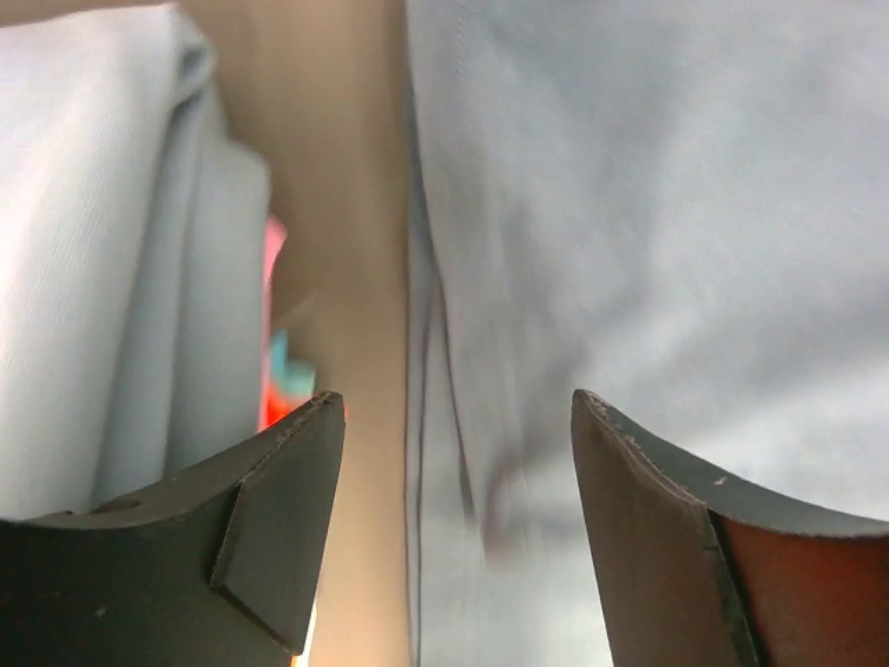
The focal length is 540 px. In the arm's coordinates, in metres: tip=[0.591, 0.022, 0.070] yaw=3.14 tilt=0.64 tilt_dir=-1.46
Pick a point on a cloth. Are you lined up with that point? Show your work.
Cloth: pixel (649, 177)
Where the gripper would land if lowered vertically: (466, 365)
Error right in the picture: about 0.056 m
Error up in the picture: about 0.060 m
Picture right, in the arm's axes = (cos(yaw), sin(yaw)) = (cos(3.14), sin(3.14)) = (-1.000, 0.002)
Picture up, in the arm's axes = (-sin(yaw), cos(yaw)) = (-0.002, -1.000)
Move = error right * picture right + error up * picture up = 0.056 * (-1.000, 0.002) + 0.060 * (-0.002, -1.000) = (-0.056, -0.060) m
New position = tip + move = (0.591, 0.022) + (-0.056, -0.060) = (0.535, -0.038) m
Length of the move = sqrt((-0.056)^2 + (-0.060)^2) = 0.082 m
Lined up (within 0.02 m)? 0.082 >= 0.02, so no
